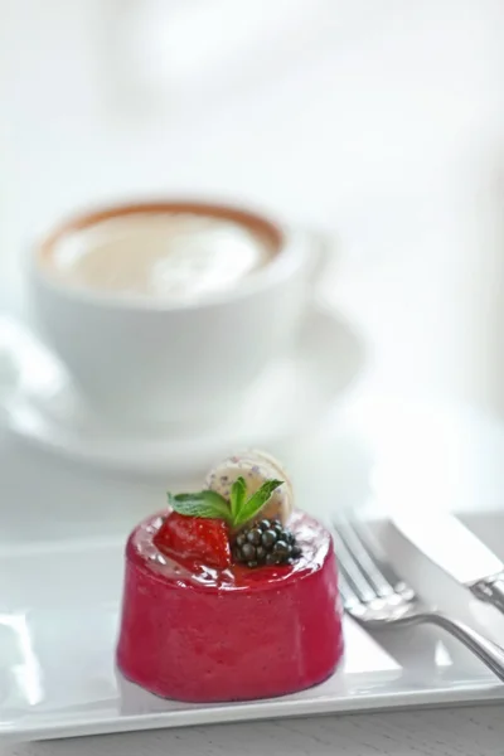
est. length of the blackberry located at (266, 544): 19 mm
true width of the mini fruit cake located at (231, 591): 66 mm
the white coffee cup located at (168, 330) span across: 95 mm
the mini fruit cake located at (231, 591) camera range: 594 mm
